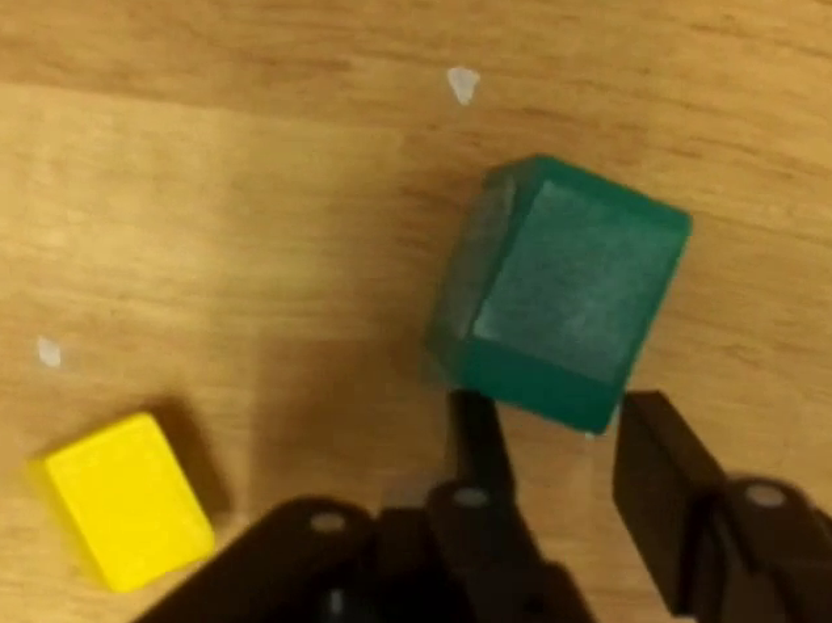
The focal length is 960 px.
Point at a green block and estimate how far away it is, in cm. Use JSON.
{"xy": [580, 282], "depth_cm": 14.9}
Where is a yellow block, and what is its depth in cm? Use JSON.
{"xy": [127, 501], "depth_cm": 16.8}
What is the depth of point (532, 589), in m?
0.099
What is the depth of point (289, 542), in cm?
11.4
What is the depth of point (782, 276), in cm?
19.1
